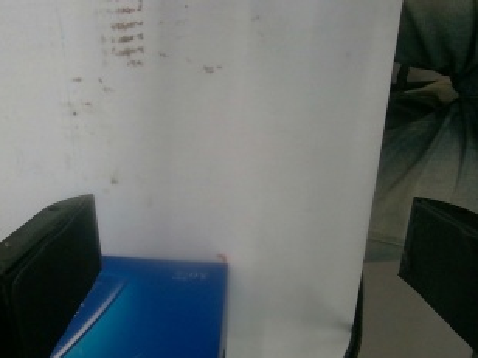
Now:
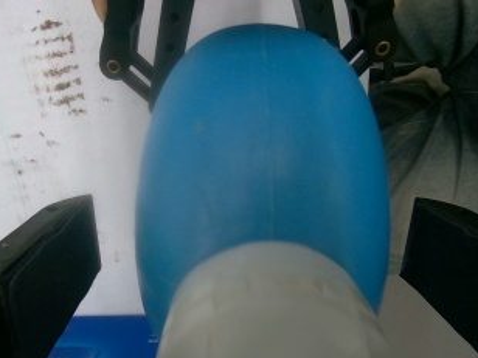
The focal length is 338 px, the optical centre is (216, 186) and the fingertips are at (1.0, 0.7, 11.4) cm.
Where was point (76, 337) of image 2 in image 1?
[107, 269]
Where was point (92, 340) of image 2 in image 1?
[121, 271]
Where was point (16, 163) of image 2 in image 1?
[73, 105]
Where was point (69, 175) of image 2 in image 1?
[118, 120]
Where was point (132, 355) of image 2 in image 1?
[158, 288]
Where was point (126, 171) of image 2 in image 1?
[171, 121]
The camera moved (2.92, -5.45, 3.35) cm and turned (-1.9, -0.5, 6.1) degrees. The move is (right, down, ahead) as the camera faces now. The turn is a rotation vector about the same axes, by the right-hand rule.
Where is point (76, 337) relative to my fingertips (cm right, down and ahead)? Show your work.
Match in image 1: (107, 269)
Lens distortion: small
Corrected for the turn = (107, 269) rotated by (1.9, 0.5, -6.1) degrees = (120, 268)
Disparity in y = 268 - 337 = -69 px
Pixels from centre = 268 - 186 = 82 px
Depth = (focal length · move down - pixels from centre · move ahead) / disparity = (338 · (-5.45) - 82 · 3.35) / (-69) = (-1842.1 - 274.7) / (-69) = -2116.8 / (-69) = 30.7 cm
Right of the camera = (x - centre x) · depth / focal length = (76 - 216) · 30.7 / 338 = -12.7 cm
Down from the camera = (y - centre y) · depth / focal length = (337 - 186) · 30.7 / 338 = 13.7 cm
From the fingertips = (right, down, depth) - fingertips = (-12.7, 13.7, 30.7) - (1.0, 0.7, 11.4) = (-13.7, 13.0, 19.3) cm
Would the fingertips close on that exact spot? no
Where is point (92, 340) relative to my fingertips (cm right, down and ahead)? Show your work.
Match in image 1: (121, 271)
Lens distortion: small
Corrected for the turn = (121, 271) rotated by (1.9, 0.5, -6.1) degrees = (134, 268)
Disparity in y = 268 - 340 = -72 px
Pixels from centre = 268 - 186 = 82 px
Depth = (focal length · move down - pixels from centre · move ahead) / disparity = (338 · (-5.45) - 82 · 3.35) / (-72) = (-1842.1 - 274.7) / (-72) = -2116.8 / (-72) = 29.4 cm
Right of the camera ≈ -10.9 cm
Down from the camera ≈ 13.5 cm
From the fingertips = (right, down, depth) - fingertips = (-10.9, 13.5, 29.4) - (1.0, 0.7, 11.4) = (-11.9, 12.8, 18.0) cm
Would the fingertips close on that exact spot? no
